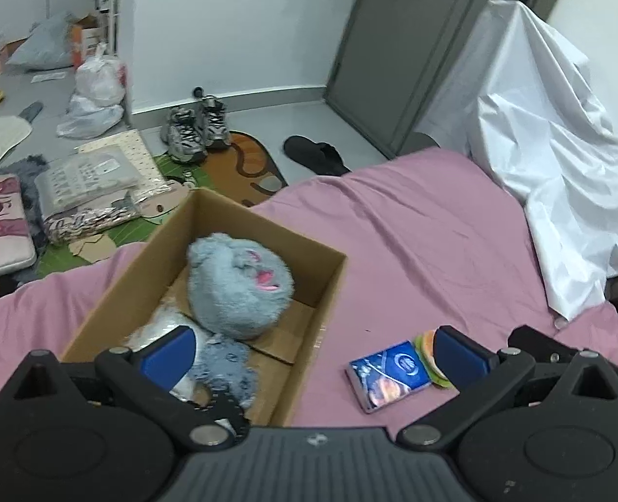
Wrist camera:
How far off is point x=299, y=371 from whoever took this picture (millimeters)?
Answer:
about 247 millimeters
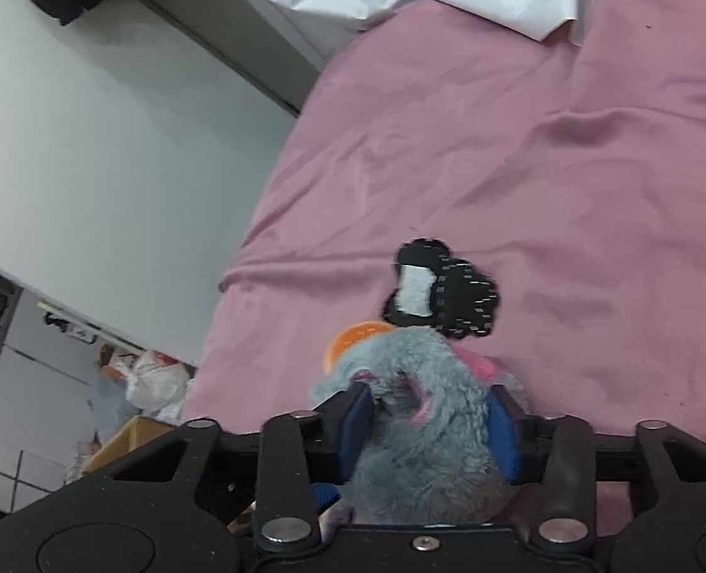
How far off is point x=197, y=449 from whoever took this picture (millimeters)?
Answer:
about 82 millimeters
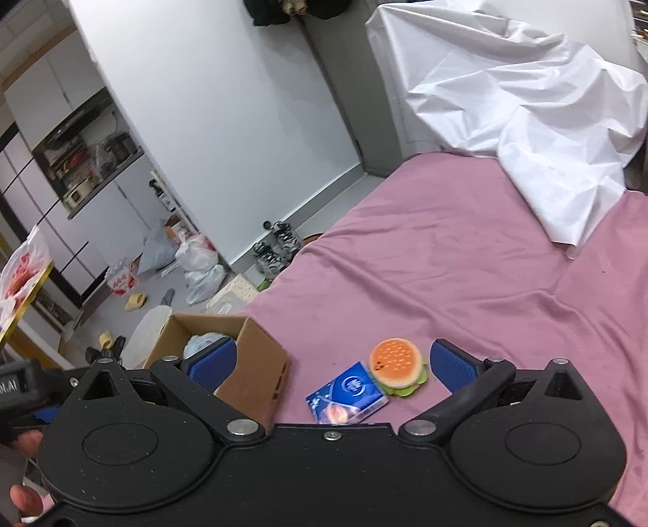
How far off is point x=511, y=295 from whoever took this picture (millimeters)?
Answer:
about 270 millimeters
